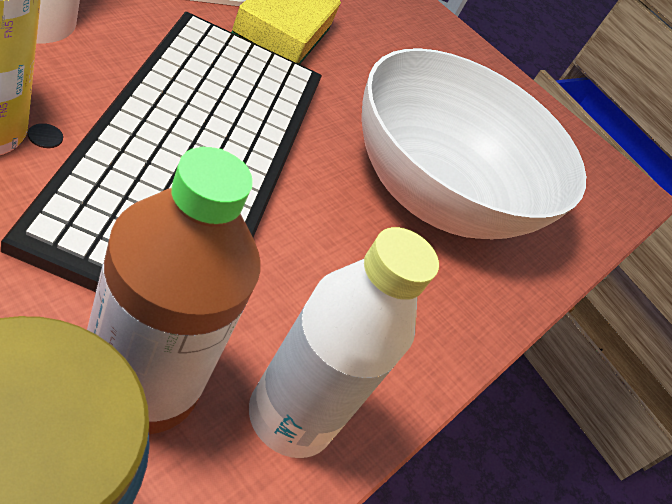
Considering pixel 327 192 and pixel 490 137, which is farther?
pixel 490 137

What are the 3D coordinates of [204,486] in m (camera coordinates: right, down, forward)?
(-0.068, 0.120, 0.364)

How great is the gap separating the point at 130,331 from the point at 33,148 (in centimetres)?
21.9

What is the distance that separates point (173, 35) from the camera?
22.81 inches

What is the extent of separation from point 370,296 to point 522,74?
572 mm

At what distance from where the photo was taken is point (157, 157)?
478 millimetres

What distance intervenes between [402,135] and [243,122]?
0.496ft

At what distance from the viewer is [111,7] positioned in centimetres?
59.6

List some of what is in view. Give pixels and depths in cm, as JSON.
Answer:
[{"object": "keyboard", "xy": [152, 134], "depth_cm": 49.1}, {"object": "coin", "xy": [45, 135], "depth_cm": 47.2}, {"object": "bottle", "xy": [342, 345], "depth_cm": 32.1}, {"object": "bowl", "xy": [467, 146], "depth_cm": 63.9}]

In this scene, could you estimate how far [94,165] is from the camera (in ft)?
1.483

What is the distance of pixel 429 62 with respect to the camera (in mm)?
611

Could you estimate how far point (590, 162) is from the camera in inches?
28.96

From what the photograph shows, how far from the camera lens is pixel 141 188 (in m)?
0.455

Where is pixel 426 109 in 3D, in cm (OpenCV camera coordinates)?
(7.9, -12.5, 63.0)

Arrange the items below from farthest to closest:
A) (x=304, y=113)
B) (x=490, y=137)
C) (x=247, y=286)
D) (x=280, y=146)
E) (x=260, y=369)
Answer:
1. (x=490, y=137)
2. (x=304, y=113)
3. (x=280, y=146)
4. (x=260, y=369)
5. (x=247, y=286)

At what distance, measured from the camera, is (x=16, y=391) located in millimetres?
239

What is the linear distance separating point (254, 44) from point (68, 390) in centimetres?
43.5

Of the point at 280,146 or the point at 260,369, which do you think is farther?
the point at 280,146
